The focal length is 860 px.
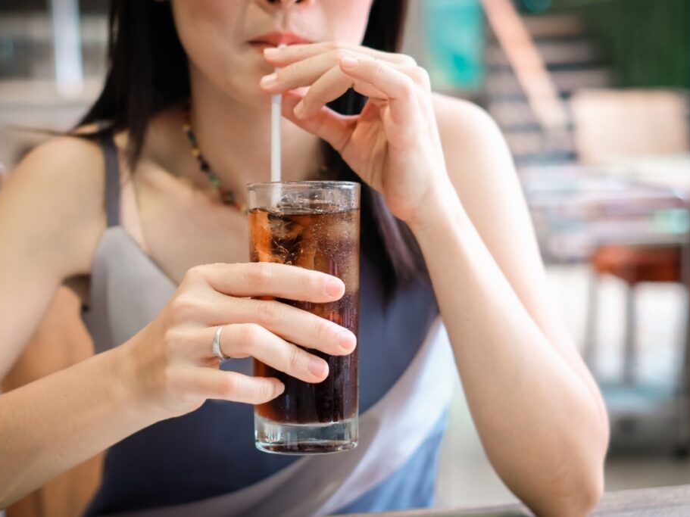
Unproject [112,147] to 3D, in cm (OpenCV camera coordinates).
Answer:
(-39, -19, 144)

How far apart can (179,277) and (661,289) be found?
6994 mm

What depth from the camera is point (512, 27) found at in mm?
9354

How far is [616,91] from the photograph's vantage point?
10420 millimetres

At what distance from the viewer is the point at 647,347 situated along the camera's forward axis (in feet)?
18.7

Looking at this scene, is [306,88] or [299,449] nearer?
[299,449]

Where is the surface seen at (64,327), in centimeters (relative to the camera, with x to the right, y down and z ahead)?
(-50, 12, 154)

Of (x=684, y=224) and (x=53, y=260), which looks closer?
(x=53, y=260)

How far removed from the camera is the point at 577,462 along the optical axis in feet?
3.93

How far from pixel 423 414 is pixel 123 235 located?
594mm

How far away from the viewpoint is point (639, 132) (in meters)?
5.86

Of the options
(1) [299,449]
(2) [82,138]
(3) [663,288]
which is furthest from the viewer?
(3) [663,288]

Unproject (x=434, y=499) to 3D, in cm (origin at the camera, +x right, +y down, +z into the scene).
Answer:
(17, 45, 163)

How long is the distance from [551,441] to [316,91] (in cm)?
58

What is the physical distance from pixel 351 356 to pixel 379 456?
54cm

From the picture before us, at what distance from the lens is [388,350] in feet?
4.71

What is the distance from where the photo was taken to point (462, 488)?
3.58 m

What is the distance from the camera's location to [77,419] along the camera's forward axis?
1.03m

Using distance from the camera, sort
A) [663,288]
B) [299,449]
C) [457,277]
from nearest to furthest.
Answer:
[299,449] → [457,277] → [663,288]

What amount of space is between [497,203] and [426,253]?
0.91 feet

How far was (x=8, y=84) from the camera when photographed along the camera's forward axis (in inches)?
313

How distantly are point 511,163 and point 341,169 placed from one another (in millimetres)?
294
